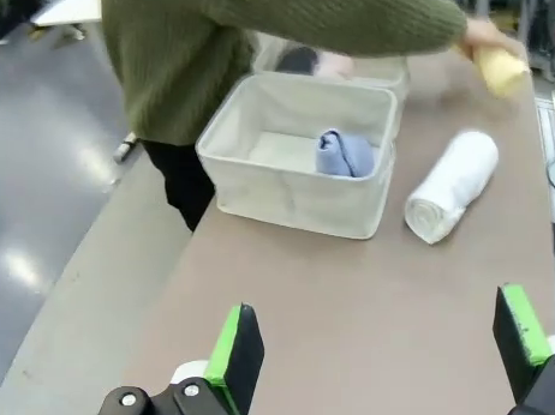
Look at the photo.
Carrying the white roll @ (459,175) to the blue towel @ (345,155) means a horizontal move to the left in the frame.
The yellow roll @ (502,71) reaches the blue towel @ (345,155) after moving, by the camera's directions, 12.7 inches to the left, 7.2 inches down and 8.0 inches back.
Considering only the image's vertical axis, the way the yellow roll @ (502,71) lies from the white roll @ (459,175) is up.
